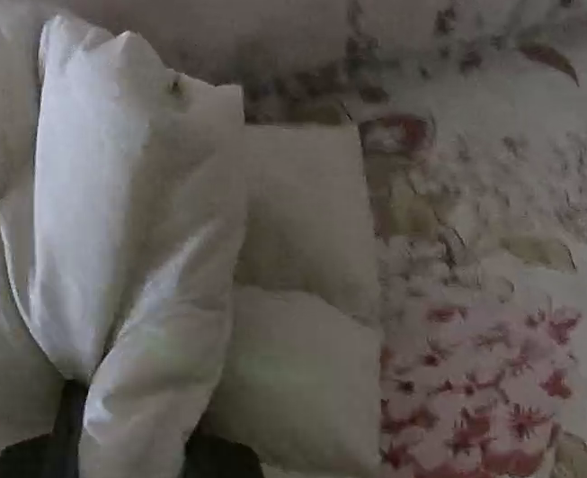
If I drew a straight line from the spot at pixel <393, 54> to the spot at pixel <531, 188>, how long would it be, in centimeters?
6.8 centimeters
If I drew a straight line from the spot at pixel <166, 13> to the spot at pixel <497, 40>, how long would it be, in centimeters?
12.5 centimeters
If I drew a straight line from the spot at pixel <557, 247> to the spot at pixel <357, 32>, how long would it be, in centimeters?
9.8 centimeters
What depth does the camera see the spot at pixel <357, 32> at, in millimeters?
183 millimeters
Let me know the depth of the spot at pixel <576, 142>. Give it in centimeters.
20.2 centimeters
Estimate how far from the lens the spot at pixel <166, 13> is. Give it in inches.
6.7 inches
